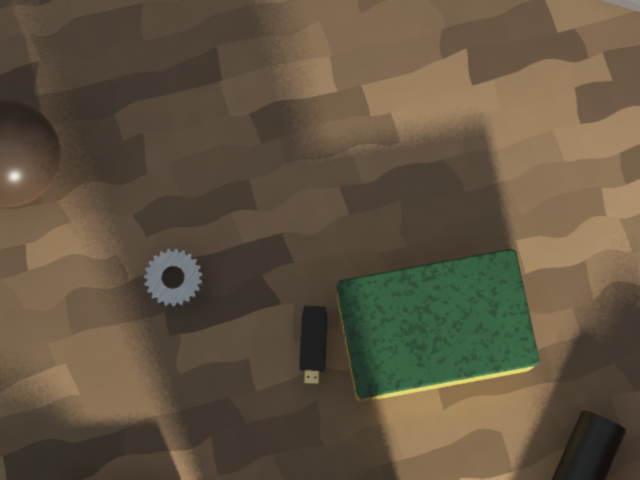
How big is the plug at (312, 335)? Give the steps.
Actual size ~ 4.1 cm
Edges: (311, 383), (314, 306)
Size in pixels = sqrt((314 - 311)**2 + (383 - 306)**2) = 77 px
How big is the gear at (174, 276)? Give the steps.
Actual size ~ 3.0 cm
Edges: (152, 294), (196, 260)
Size in pixels = sqrt((196 - 152)**2 + (294 - 260)**2) = 56 px
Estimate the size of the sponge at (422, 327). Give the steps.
Actual size ~ 9.5 cm
Edges: (345, 342), (527, 307)
Size in pixels = sqrt((527 - 345)**2 + (342 - 307)**2) = 185 px
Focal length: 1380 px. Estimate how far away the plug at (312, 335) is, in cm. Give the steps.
Distance = focal length * actual size / size in pixels = 1380 * 4.1 / 77 = 73.5 cm
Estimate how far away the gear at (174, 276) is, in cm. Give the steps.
Distance = focal length * actual size / size in pixels = 1380 * 3.0 / 56 = 73.9 cm
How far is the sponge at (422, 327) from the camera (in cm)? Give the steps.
Distance = focal length * actual size / size in pixels = 1380 * 9.5 / 185 = 70.9 cm
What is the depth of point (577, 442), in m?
0.709
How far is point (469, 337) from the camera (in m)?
0.706
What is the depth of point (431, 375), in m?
0.703
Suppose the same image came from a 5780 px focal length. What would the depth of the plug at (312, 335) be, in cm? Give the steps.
Distance = focal length * actual size / size in pixels = 5780 * 4.1 / 77 = 307.8 cm
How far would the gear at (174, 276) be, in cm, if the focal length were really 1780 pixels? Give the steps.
Distance = focal length * actual size / size in pixels = 1780 * 3.0 / 56 = 95.4 cm
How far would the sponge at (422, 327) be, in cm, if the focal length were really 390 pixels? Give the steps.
Distance = focal length * actual size / size in pixels = 390 * 9.5 / 185 = 20.0 cm
